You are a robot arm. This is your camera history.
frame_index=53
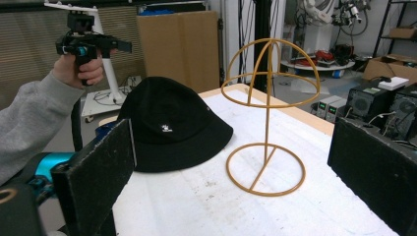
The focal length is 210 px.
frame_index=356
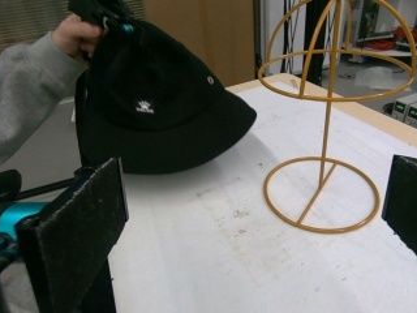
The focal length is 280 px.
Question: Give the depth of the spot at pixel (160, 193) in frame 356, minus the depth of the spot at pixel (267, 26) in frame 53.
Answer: -3.6 ft

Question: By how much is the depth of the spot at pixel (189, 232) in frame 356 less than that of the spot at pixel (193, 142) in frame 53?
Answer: 0.4 ft

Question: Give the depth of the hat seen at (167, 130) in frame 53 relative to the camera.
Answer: 1.6 ft

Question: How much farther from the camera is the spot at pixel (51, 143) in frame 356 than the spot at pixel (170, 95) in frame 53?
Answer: 6.0 ft

